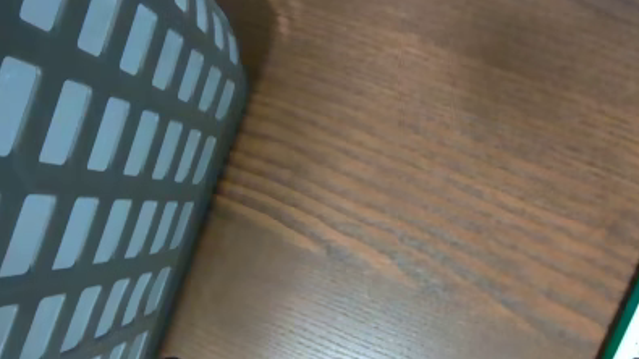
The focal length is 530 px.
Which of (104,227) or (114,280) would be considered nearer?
(104,227)

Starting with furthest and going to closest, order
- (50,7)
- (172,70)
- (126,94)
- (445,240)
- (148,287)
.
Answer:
(445,240) → (148,287) → (172,70) → (126,94) → (50,7)

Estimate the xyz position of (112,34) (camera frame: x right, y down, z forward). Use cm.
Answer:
(-6.6, -4.7, 18.4)

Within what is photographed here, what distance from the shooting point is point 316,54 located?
1.100 ft

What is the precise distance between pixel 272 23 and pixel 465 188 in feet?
0.525

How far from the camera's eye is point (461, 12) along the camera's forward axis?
0.315 m

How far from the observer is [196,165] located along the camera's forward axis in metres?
0.288

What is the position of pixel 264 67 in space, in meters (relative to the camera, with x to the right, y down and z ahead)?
(-0.033, -0.070, 0.343)

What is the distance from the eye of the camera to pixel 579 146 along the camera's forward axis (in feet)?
0.947

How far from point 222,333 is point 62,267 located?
15.2cm

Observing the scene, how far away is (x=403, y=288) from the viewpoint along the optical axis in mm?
306

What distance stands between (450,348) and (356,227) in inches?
3.56

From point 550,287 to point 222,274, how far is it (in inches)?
7.81

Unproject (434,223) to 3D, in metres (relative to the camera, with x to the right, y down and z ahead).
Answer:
(0.068, 0.026, 0.306)

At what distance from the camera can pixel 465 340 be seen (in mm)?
294

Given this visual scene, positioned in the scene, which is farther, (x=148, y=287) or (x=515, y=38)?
(x=515, y=38)

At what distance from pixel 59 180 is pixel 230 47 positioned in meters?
0.136

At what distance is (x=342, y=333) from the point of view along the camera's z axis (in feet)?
1.027

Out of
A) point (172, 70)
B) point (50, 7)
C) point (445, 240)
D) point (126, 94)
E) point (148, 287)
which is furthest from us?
point (445, 240)

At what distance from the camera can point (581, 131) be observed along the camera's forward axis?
0.289 metres

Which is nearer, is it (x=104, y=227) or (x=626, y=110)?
(x=104, y=227)

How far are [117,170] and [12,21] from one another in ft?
0.245

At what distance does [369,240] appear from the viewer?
1.032 feet
